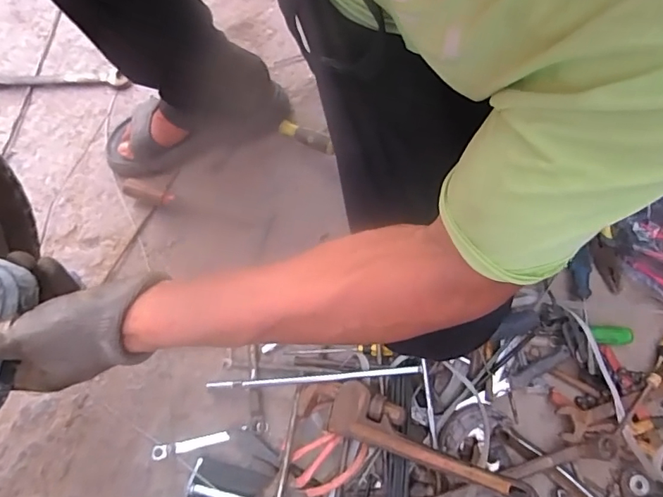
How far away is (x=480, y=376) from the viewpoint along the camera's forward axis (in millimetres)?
638

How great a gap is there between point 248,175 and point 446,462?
48.9 centimetres

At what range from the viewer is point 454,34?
248 mm

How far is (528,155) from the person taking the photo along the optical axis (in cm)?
23.4

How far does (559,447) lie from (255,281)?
0.490 metres

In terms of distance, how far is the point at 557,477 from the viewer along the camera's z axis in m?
0.617

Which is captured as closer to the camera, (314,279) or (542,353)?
(314,279)

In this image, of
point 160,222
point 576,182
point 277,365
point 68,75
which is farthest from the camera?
point 68,75

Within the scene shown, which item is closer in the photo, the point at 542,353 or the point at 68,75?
the point at 542,353

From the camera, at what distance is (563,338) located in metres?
0.643

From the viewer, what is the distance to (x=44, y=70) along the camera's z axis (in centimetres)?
89.3

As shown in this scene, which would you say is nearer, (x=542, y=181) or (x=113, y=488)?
(x=542, y=181)

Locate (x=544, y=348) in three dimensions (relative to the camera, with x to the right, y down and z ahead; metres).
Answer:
(0.294, 0.133, 0.661)

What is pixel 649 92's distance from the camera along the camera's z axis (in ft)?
0.560

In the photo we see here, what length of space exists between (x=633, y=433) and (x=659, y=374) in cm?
8.1

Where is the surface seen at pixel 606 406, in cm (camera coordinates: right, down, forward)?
(35.1, 19.7, 61.4)

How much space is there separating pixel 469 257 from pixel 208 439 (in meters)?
0.496

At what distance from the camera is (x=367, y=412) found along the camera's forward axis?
60.9 centimetres

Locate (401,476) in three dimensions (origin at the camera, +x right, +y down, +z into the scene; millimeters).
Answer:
(84, 259, 595)

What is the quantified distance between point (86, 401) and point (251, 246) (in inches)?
11.59

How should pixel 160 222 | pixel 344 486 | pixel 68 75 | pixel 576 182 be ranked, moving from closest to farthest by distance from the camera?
1. pixel 576 182
2. pixel 344 486
3. pixel 160 222
4. pixel 68 75

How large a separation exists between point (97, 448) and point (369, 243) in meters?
0.521

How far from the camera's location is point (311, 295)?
0.362 metres
